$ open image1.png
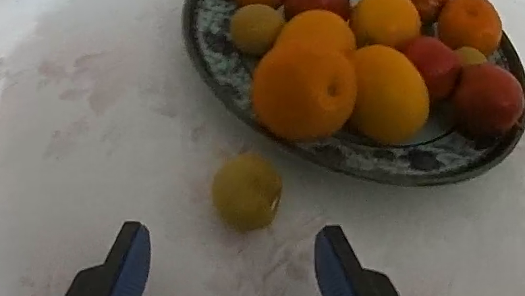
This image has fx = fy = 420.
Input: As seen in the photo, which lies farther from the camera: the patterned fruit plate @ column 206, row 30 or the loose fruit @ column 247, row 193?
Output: The patterned fruit plate.
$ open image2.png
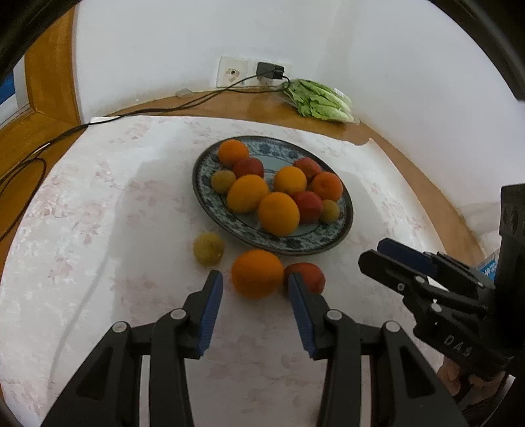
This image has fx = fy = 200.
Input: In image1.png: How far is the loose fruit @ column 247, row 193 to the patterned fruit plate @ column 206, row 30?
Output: ~8.7 cm.
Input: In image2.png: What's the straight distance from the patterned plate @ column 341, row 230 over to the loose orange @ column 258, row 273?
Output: ~10.5 cm.
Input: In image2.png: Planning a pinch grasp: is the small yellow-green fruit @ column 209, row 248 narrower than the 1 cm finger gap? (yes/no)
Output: No.
